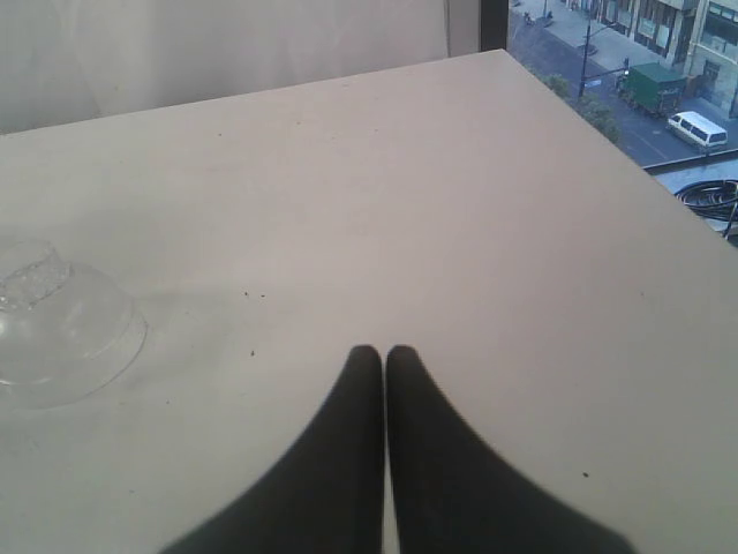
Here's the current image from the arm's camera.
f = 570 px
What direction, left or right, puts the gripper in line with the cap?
left
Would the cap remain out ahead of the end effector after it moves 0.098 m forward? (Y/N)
Y
